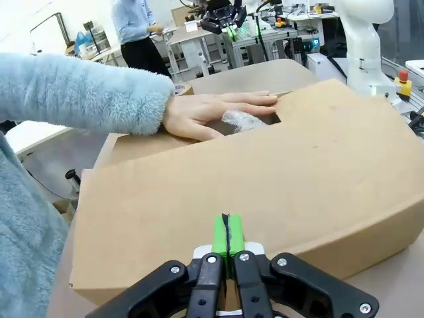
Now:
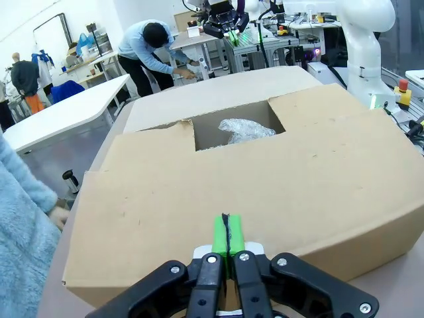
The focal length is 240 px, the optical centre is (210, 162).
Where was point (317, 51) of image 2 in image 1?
[315, 42]
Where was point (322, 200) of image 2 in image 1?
[324, 198]
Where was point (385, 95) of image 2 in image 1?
[386, 86]
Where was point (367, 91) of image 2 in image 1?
[367, 82]
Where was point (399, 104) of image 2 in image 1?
[399, 95]
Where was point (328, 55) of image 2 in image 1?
[328, 46]
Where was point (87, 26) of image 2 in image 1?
[84, 25]
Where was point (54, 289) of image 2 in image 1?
[62, 291]
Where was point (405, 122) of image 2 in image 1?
[406, 113]
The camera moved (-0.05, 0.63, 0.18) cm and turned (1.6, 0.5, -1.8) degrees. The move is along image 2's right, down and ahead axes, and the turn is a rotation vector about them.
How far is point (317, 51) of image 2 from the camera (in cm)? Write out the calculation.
Same point in image 1: (315, 42)
Lens distortion: too large to triangulate
Estimated depth ≈ 235.0 cm
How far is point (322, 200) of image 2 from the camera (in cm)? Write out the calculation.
Same point in image 1: (324, 198)
Lens distortion: too large to triangulate
Estimated depth ≈ 16.0 cm
